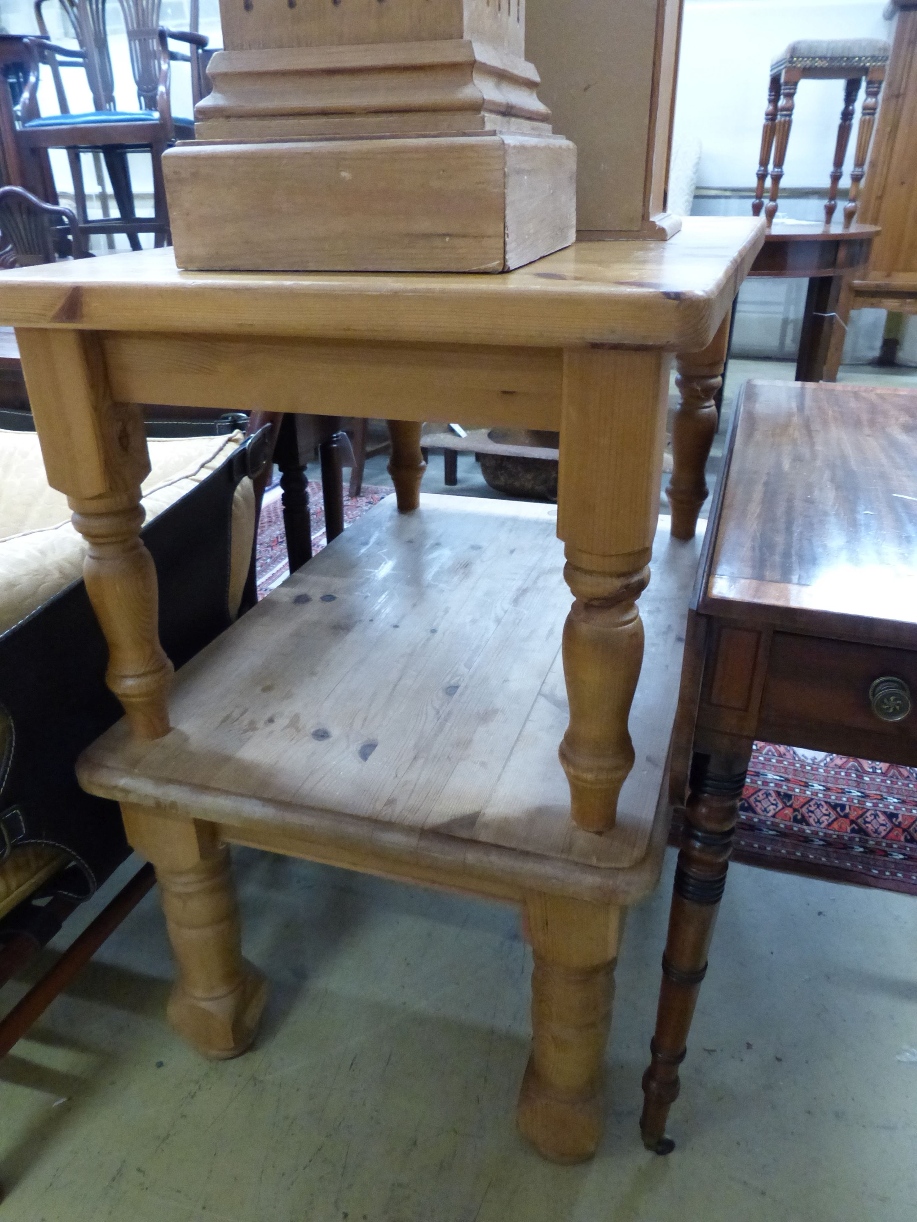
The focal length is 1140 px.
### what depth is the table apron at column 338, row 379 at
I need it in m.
roughly 1.3 metres

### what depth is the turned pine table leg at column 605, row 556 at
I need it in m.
roughly 1.3 metres

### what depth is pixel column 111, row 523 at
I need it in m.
roughly 1.5 metres

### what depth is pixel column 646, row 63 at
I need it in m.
roughly 1.6 metres

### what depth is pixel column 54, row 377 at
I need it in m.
roughly 1.4 metres

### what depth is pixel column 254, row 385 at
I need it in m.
roughly 1.4 metres

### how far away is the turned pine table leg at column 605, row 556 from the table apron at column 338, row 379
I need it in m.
roughly 0.4 metres

